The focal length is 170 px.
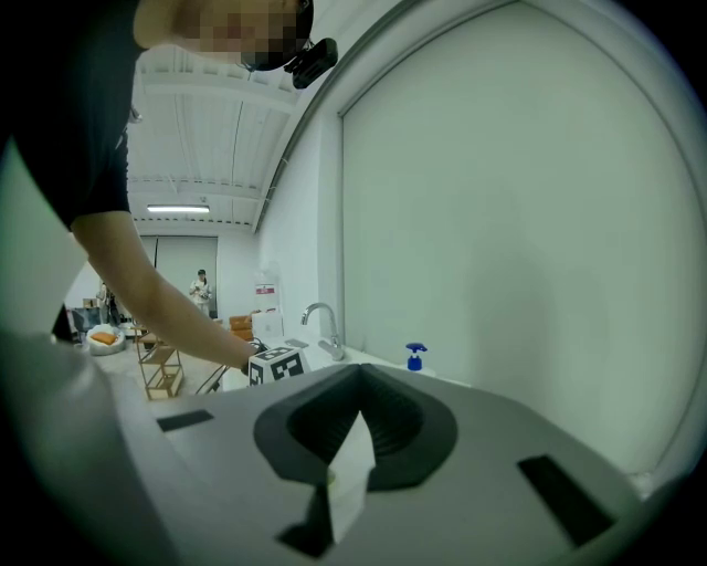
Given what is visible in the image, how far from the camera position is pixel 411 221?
2.142 feet

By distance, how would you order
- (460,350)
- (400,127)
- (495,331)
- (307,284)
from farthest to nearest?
(307,284) > (400,127) > (460,350) > (495,331)

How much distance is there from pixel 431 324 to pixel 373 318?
306 millimetres

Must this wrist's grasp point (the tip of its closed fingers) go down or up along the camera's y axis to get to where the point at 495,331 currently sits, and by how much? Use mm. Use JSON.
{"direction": "down", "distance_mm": 101}

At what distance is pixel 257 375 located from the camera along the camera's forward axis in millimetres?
199

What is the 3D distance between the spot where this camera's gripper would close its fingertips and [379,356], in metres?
0.758

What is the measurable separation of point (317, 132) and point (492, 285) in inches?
60.84

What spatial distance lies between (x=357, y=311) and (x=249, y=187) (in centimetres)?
320.9

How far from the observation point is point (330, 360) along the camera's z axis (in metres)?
0.692

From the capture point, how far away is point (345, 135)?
3.536 ft

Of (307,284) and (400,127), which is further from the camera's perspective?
(307,284)

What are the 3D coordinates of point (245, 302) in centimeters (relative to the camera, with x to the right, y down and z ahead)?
(-303.8, 61.2, 408.2)

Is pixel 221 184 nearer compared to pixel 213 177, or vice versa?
pixel 213 177

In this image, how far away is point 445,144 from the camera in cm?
50.4

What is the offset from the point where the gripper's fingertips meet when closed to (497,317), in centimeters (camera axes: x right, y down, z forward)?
(43.0, 6.0, 29.8)

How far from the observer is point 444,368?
1.725ft

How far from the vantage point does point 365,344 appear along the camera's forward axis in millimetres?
862

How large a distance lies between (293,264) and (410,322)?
3.492ft

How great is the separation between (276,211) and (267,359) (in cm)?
238.0

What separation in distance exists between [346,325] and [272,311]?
112.9 centimetres

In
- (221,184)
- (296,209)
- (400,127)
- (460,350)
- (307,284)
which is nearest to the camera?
(460,350)

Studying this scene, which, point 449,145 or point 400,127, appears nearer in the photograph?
point 449,145

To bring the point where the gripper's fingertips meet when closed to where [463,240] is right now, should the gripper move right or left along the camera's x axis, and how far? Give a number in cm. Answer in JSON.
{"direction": "right", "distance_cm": 36.3}

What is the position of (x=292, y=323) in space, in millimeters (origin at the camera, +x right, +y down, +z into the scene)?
(-570, 385, 1406)

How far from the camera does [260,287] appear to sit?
65.19 inches

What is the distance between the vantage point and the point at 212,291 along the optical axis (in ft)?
12.074

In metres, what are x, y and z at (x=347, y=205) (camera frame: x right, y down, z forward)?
(-0.057, -0.485, 1.021)
